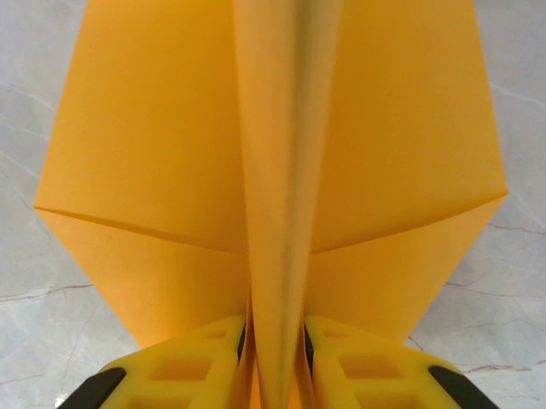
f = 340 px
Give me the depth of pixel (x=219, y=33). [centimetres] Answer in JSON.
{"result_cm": 7.2}
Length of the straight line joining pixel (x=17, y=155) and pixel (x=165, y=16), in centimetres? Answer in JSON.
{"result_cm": 5.3}
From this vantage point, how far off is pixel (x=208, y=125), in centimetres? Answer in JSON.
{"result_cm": 7.7}
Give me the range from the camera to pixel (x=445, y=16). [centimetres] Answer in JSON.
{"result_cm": 6.8}
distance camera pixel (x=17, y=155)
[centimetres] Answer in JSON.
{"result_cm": 8.7}
